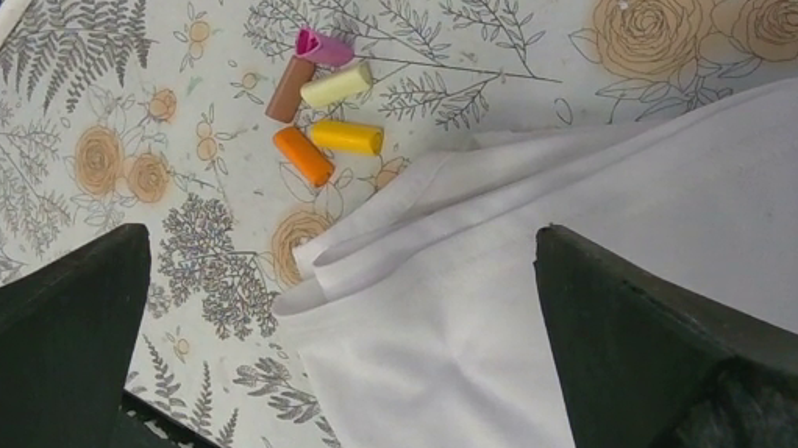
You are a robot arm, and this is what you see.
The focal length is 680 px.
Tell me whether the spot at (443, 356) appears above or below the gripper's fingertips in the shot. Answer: In the shot, the spot at (443, 356) is below the gripper's fingertips.
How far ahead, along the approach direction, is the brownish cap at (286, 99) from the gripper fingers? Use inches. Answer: 5.4 in more.
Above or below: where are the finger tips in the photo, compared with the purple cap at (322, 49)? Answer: In the photo, the finger tips are below the purple cap at (322, 49).
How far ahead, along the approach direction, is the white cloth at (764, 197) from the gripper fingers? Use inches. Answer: 1.4 in more.
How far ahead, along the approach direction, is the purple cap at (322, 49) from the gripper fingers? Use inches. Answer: 5.2 in more.
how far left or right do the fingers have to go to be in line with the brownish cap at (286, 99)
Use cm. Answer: Approximately 2.7 cm to the left.
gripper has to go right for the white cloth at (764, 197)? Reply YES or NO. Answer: YES
